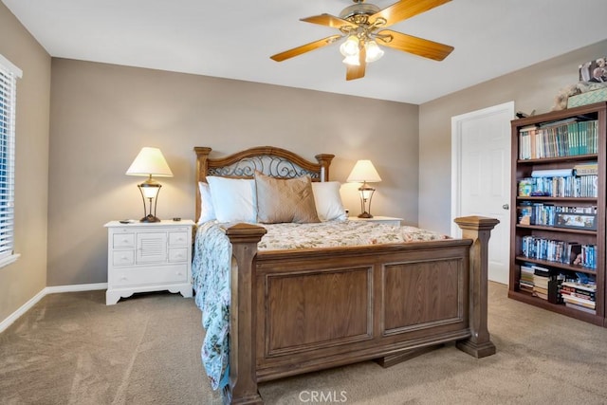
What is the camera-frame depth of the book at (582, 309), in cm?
281.6
